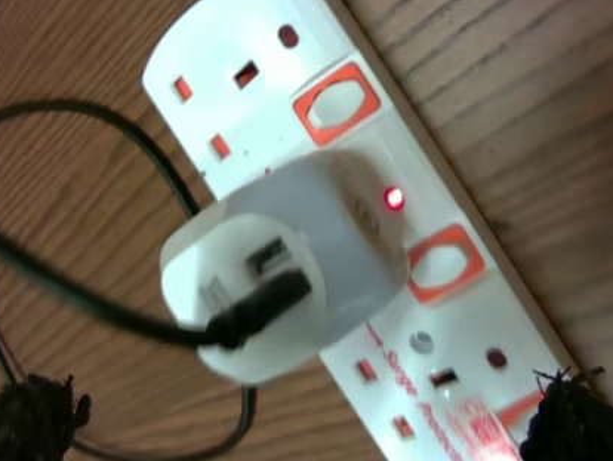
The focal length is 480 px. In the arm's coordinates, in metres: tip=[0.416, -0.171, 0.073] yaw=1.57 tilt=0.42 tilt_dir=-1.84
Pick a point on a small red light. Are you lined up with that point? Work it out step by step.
Small red light: pixel (396, 197)
Where the gripper would land: (352, 337)
Offset right in the image ~ 0.001 m
Offset up in the image ~ 0.028 m
Image right, in the arm's axes = (cos(yaw), sin(yaw)) = (cos(1.57), sin(1.57)) = (0.001, 1.000)
Image up, in the arm's axes = (-sin(yaw), cos(yaw)) = (-1.000, 0.001)
Move = offset right * image right + offset up * image up = 0.001 * (0.001, 1.000) + 0.028 * (-1.000, 0.001) = (-0.028, 0.001) m
Goal = tip + move = (0.416, -0.171) + (-0.028, 0.001) = (0.388, -0.170) m
Length of the move = sqrt((-0.028)**2 + 0.001**2) = 0.028 m
Lined up (within 0.02 m)? 0.028 >= 0.02, so no
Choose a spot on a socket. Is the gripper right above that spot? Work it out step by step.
Socket: pixel (430, 304)
Where the gripper would land: (352, 337)
Offset right in the image ~ 0.014 m
Offset up in the image ~ -0.002 m
Image right, in the arm's axes = (cos(yaw), sin(yaw)) = (cos(1.57), sin(1.57)) = (0.001, 1.000)
Image up, in the arm's axes = (-sin(yaw), cos(yaw)) = (-1.000, 0.001)
Move = offset right * image right + offset up * image up = 0.014 * (0.001, 1.000) + (-0.002) * (-1.000, 0.001) = (0.002, 0.014) m
Goal = tip + move = (0.416, -0.171) + (0.002, 0.014) = (0.418, -0.157) m
Length of the move = sqrt(0.002**2 + 0.014**2) = 0.014 m
Lined up (within 0.02 m)? 0.014 < 0.02, so yes
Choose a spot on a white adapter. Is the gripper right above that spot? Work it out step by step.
White adapter: pixel (298, 267)
Where the gripper would land: (352, 337)
Offset right in the image ~ -0.012 m
Offset up in the image ~ 0.019 m
Image right, in the arm's axes = (cos(yaw), sin(yaw)) = (cos(1.57), sin(1.57)) = (0.001, 1.000)
Image up, in the arm's axes = (-sin(yaw), cos(yaw)) = (-1.000, 0.001)
Move = offset right * image right + offset up * image up = -0.012 * (0.001, 1.000) + 0.019 * (-1.000, 0.001) = (-0.019, -0.012) m
Goal = tip + move = (0.416, -0.171) + (-0.019, -0.012) = (0.397, -0.183) m
Length of the move = sqrt((-0.019)**2 + (-0.012)**2) = 0.022 m
Lined up (within 0.02 m)? 0.022 >= 0.02, so no
